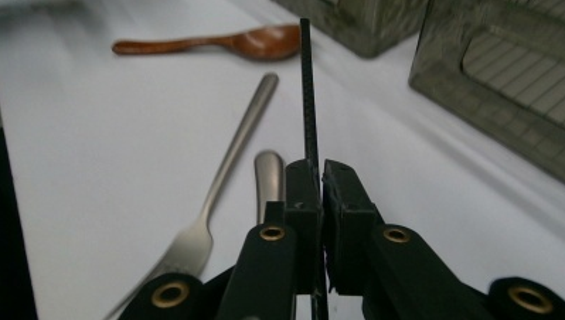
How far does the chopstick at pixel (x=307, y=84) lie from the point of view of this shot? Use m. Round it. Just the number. 0.13
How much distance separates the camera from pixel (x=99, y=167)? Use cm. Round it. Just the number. 21
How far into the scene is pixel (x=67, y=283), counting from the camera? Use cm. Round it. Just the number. 17
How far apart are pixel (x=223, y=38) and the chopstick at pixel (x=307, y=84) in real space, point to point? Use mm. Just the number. 158
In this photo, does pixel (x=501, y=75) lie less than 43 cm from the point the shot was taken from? yes
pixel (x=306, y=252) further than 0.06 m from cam yes
